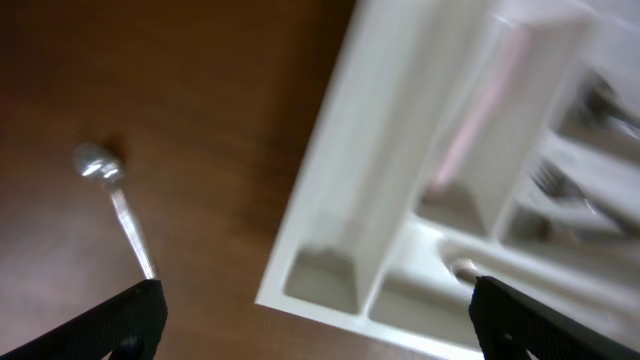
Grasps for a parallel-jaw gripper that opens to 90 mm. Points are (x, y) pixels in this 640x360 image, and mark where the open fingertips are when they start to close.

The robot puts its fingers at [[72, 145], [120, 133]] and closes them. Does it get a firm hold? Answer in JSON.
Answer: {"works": false, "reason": "slips"}

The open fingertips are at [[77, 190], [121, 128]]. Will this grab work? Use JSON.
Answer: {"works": true}

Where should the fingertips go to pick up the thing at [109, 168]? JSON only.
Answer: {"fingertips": [[80, 168], [128, 157]]}

